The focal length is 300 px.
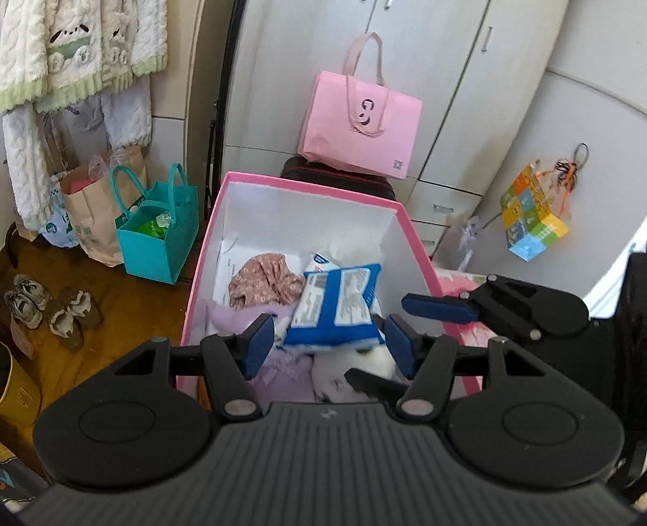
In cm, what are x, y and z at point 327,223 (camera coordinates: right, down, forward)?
(0.1, -3.0, 34.7)

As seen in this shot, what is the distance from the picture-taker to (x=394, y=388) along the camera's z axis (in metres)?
0.150

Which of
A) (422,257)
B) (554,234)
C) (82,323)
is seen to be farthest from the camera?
(82,323)

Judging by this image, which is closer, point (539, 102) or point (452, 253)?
point (539, 102)

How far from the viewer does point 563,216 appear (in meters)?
0.707

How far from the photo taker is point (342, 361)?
0.227m

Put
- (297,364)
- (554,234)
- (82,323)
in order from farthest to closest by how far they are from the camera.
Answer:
1. (82,323)
2. (554,234)
3. (297,364)

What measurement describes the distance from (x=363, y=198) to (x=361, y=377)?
0.216 m

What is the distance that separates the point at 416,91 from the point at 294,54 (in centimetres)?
38.9

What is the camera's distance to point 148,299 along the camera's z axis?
3.160 ft

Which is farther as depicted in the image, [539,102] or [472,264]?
[472,264]

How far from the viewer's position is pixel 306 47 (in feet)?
2.340

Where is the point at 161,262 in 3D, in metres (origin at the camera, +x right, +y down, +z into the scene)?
(-0.467, 0.037, 0.768)

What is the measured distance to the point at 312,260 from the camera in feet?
1.119

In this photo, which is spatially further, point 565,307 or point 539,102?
point 539,102

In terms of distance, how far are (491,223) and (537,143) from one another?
38.1cm

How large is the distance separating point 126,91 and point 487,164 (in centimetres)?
131.8

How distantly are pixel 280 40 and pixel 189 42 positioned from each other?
317mm

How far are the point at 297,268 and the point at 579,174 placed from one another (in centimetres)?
90.8

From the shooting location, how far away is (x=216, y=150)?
0.906 metres

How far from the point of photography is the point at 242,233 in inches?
13.69

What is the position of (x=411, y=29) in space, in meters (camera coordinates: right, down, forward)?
(0.251, -0.645, 0.687)

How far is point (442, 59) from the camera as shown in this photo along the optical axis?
0.753 metres
